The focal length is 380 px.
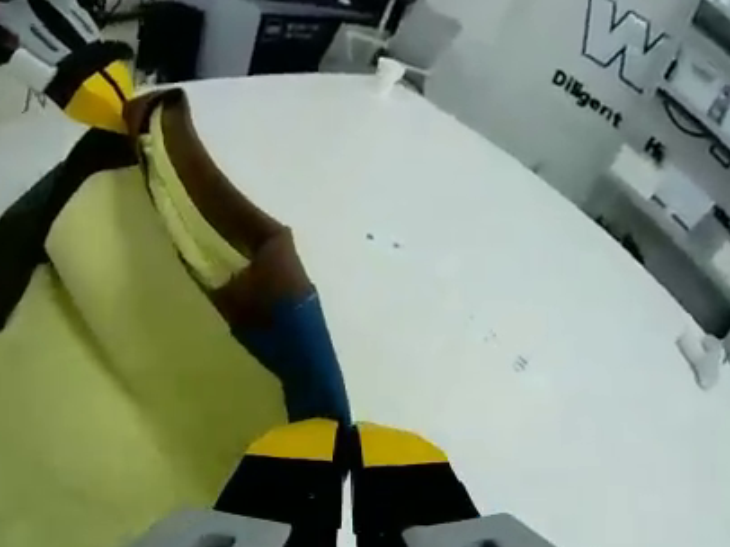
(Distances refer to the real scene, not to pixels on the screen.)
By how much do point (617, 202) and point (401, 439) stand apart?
8.081 ft

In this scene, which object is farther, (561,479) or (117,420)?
(561,479)

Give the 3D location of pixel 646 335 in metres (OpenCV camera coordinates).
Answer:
(0.499, 0.119, 0.534)

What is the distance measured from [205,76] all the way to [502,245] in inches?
92.60

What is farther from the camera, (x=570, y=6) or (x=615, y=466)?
(x=570, y=6)

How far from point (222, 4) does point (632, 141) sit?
8.729 ft

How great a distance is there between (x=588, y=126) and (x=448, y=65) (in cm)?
104.7

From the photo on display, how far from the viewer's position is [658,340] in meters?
0.54

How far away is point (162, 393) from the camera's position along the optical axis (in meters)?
0.22

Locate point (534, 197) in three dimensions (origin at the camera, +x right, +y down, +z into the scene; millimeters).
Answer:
(359, -154, 732)

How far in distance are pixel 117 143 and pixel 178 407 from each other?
0.602ft

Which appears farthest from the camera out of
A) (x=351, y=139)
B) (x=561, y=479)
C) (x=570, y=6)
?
(x=570, y=6)

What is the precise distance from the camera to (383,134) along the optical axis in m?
0.67

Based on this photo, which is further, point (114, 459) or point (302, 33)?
point (302, 33)

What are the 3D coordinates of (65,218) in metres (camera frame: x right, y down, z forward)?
(-0.222, -0.037, 0.217)

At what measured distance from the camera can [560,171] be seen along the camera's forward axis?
222.3 centimetres

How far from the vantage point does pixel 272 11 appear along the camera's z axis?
1696 millimetres

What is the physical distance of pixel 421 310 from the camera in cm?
39.3

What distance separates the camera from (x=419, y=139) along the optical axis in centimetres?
71.5

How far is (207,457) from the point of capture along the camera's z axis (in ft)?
0.71

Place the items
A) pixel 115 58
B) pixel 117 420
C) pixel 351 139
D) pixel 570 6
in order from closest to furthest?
pixel 115 58 < pixel 117 420 < pixel 351 139 < pixel 570 6

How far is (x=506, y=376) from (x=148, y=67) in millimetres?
2886

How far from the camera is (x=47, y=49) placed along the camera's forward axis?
0.429ft
